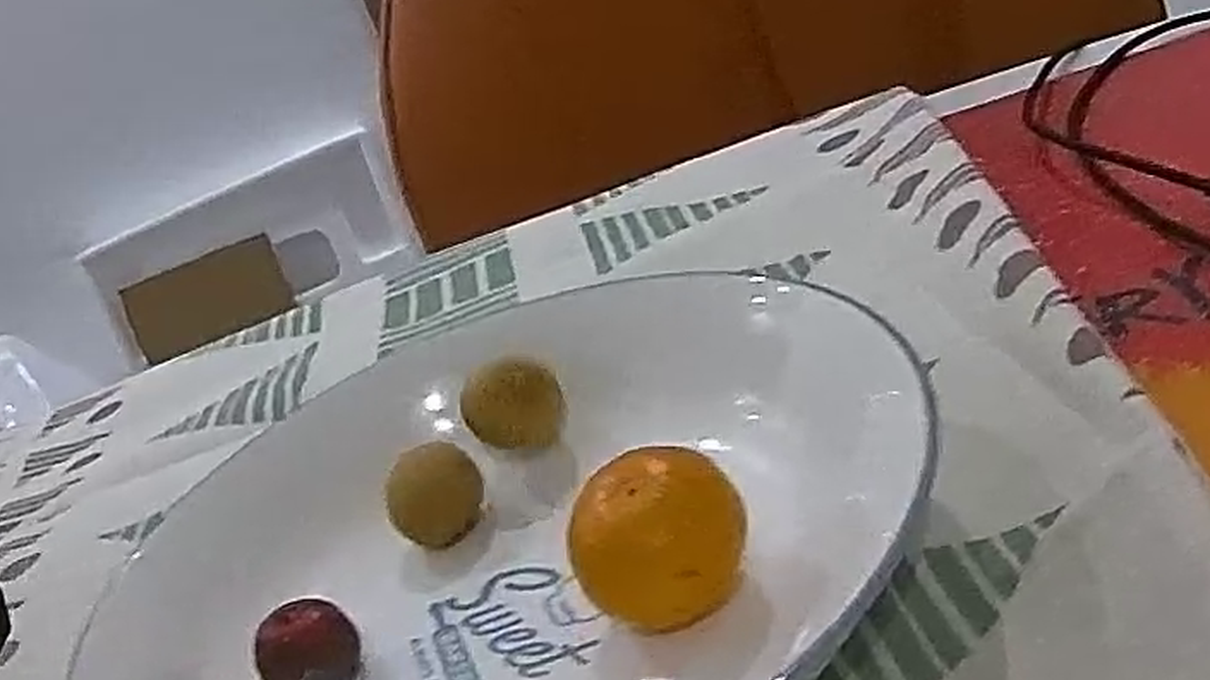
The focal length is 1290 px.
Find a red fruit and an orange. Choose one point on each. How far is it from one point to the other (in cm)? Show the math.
Red fruit: at (308, 632), depth ≈ 29.9 cm
Orange: at (661, 524), depth ≈ 26.2 cm
Difference in the image plane ≈ 8.4 cm
Depth difference = 29.9 − 26.2 = 3.7 cm
Straight-line distance = √(difference in the image plane² + depth difference²) = √(8.4² + 3.7²) = 9.2 cm
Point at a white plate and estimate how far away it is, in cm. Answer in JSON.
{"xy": [498, 679], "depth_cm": 28.2}
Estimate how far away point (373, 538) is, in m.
0.35
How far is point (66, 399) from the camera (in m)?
1.73
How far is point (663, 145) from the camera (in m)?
0.74
